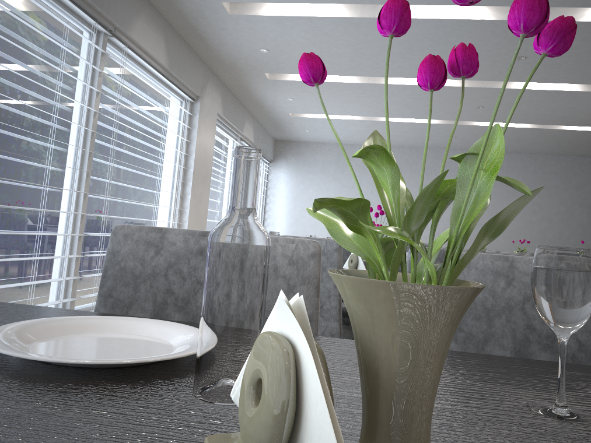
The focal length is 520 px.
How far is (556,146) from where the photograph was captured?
26.7ft

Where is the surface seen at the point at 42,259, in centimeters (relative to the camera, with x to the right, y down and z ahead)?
(-157, 23, 322)

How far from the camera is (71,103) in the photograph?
3338 millimetres

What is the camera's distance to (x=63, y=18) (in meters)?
3.15

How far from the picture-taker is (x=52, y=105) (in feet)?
10.3

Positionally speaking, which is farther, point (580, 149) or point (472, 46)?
point (580, 149)

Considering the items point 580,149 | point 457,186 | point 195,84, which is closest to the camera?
point 457,186

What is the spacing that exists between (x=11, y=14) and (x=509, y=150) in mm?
8005

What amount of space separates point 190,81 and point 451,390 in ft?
16.0

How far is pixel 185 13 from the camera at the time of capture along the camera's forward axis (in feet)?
13.5

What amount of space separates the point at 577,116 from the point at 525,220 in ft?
9.59

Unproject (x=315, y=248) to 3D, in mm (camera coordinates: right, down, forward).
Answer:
(35, 46, 891)

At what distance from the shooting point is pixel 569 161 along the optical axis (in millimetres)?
8828

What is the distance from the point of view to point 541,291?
0.44 metres

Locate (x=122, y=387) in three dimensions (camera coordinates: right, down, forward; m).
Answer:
(-0.14, 0.13, 0.42)

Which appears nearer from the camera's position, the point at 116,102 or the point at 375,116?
the point at 116,102

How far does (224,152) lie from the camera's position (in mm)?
6906

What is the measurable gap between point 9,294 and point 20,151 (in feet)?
2.66

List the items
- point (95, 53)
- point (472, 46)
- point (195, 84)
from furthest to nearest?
point (195, 84) > point (95, 53) > point (472, 46)

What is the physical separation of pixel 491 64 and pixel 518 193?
15.6 feet

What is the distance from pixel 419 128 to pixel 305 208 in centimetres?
271

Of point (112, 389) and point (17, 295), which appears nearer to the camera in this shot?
point (112, 389)

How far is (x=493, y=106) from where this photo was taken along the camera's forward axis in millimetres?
6136
